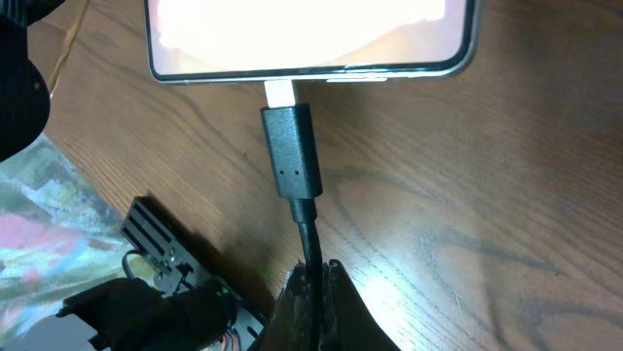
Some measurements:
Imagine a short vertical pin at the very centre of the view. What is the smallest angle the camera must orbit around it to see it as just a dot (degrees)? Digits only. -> 26
